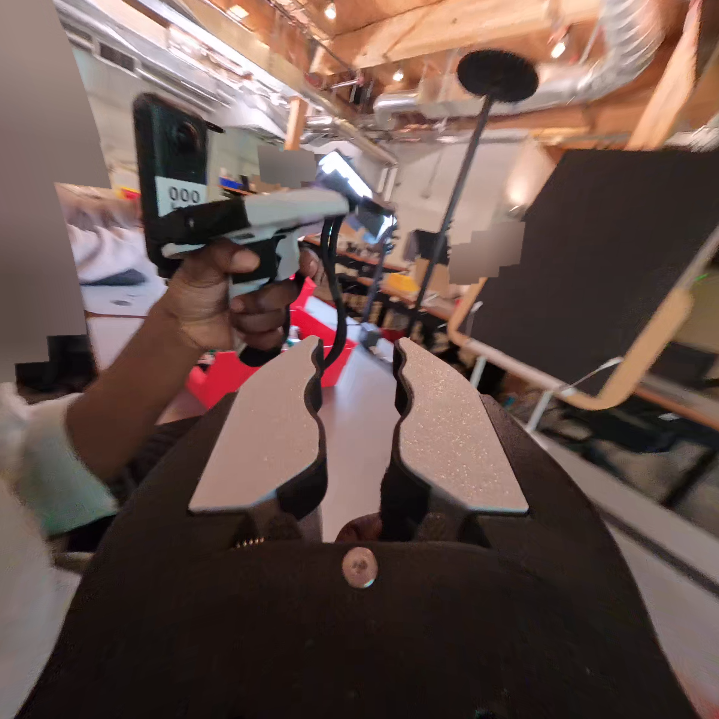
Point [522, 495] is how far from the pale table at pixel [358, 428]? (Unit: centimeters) 46.3cm.
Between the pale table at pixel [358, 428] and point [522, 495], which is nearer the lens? Point [522, 495].
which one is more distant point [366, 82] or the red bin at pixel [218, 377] Point [366, 82].
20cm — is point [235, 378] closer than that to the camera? No.
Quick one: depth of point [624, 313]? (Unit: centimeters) 50.0cm.
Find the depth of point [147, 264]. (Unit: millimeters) 860mm.
